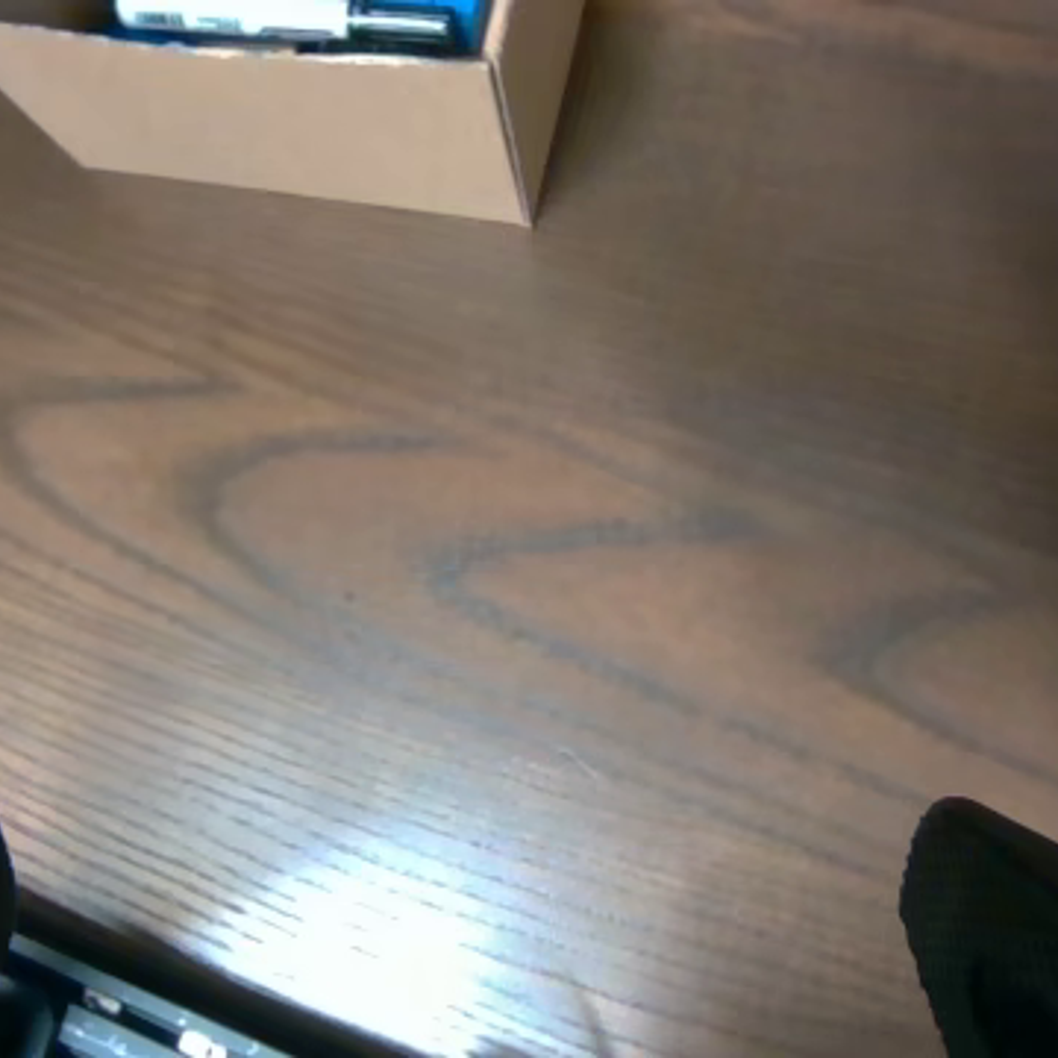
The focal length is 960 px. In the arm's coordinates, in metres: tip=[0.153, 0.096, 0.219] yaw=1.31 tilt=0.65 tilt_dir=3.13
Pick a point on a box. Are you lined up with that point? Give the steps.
Box: pixel (286, 127)
Going straight down, the gripper lands at: (574, 764)
Gap right in the picture ≈ -0.087 m
Gap up in the picture ≈ 0.207 m
Picture right, in the arm's axes = (cos(yaw), sin(yaw)) = (cos(1.31), sin(1.31)) = (0.258, 0.966)
Picture up, in the arm's axes = (-sin(yaw), cos(yaw)) = (-0.966, 0.258)
Move = gap right × picture right + gap up × picture up = -0.087 × (0.258, 0.966) + 0.207 × (-0.966, 0.258) = (-0.222, -0.031) m
Goal = tip + move = (0.153, 0.096) + (-0.222, -0.031) = (-0.069, 0.065) m
Distance to move = √((-0.222)² + (-0.031)²) = 0.224 m
Lined up (within 0.02 m)? 0.224 ≥ 0.02, so no
